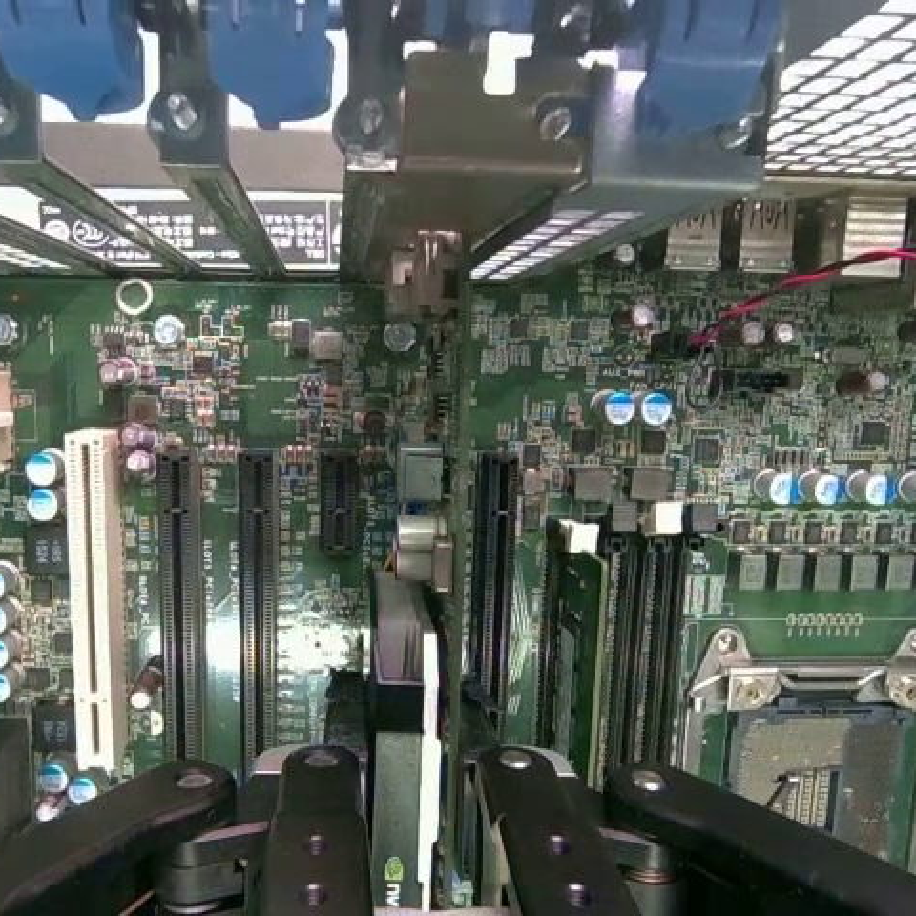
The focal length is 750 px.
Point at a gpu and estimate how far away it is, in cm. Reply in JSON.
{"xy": [401, 647], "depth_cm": 12.9}
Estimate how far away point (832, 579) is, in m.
0.199
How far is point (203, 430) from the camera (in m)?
0.193
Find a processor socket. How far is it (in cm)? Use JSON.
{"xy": [821, 745], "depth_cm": 21.0}
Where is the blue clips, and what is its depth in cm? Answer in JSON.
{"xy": [266, 48], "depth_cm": 7.0}
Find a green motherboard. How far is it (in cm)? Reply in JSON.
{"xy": [273, 401], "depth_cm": 19.3}
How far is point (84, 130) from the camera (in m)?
0.081
